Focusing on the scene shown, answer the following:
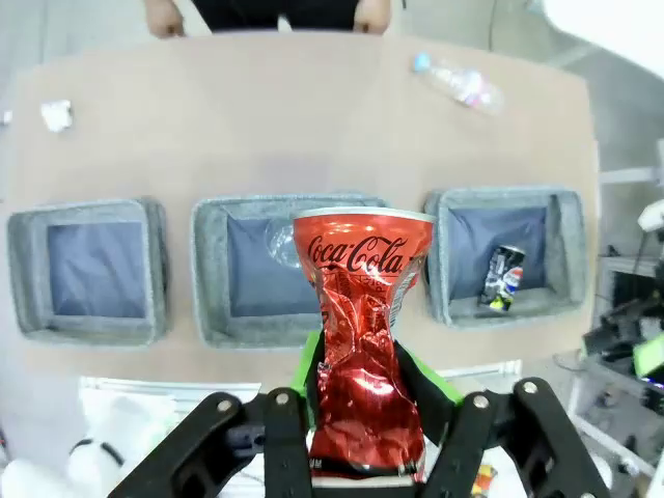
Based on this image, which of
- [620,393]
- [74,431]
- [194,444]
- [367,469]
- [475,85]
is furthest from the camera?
[620,393]

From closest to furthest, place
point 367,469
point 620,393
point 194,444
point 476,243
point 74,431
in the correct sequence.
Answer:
point 194,444 → point 367,469 → point 476,243 → point 74,431 → point 620,393

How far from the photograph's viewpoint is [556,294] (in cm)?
63.5

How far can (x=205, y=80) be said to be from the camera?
1.798 ft

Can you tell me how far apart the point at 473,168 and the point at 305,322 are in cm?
39.0

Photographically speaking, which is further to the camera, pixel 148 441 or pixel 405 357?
pixel 148 441

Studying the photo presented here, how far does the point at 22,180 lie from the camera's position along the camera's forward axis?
1.705 feet

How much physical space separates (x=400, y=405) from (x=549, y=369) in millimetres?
1976

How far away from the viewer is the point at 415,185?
0.61 m

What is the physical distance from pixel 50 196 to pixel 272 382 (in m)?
0.52

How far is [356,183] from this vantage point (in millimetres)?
597

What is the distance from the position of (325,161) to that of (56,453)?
209.9 cm

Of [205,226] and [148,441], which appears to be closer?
[205,226]

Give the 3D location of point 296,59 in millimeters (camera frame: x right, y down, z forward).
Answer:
(-65, -323, 563)

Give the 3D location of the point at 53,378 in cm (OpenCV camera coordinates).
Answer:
(-136.7, 59.5, 138.7)

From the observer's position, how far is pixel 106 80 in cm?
52.4

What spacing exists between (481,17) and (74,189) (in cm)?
180.3

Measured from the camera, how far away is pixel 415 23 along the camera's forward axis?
1427 mm

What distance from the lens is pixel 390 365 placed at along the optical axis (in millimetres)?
129

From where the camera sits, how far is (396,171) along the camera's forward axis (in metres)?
0.60

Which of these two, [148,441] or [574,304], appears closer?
[574,304]

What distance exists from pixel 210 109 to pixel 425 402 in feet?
1.87

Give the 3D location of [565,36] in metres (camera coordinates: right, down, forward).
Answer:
(1.250, -1.186, 1.522)
